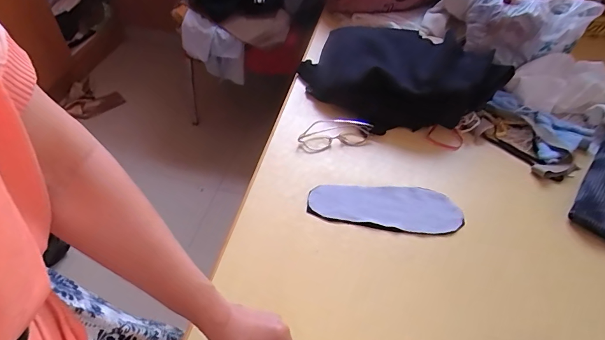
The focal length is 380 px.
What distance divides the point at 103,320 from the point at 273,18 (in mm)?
1038

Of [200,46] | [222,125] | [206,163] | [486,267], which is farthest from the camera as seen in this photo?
[206,163]

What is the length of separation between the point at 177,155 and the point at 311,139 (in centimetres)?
130.5

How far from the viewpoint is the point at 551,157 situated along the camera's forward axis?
64.7cm

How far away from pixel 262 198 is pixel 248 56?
764mm

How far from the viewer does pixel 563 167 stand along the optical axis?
2.079 feet

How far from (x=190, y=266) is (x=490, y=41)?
65.9 cm

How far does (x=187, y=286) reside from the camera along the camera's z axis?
344mm

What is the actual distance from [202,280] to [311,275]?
0.642 feet

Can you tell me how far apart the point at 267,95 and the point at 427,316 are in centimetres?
90.4

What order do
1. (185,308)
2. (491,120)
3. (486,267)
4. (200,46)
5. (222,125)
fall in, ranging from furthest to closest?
(222,125) → (200,46) → (491,120) → (486,267) → (185,308)

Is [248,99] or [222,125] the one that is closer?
[248,99]

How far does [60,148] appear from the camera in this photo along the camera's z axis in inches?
10.86

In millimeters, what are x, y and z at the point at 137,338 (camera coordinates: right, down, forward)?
(-186, 190, 431)

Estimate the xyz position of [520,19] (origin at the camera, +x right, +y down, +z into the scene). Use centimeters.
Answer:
(38.4, -26.5, 67.3)

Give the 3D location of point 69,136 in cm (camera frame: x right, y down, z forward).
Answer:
(-16.9, -2.4, 27.8)

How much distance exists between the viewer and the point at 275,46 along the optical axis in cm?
114.5

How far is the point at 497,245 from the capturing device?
542mm

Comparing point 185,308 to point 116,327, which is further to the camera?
point 116,327

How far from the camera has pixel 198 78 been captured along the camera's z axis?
1396 mm

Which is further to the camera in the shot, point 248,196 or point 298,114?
point 298,114

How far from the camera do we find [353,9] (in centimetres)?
83.9

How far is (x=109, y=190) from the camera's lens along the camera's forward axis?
30.5 cm
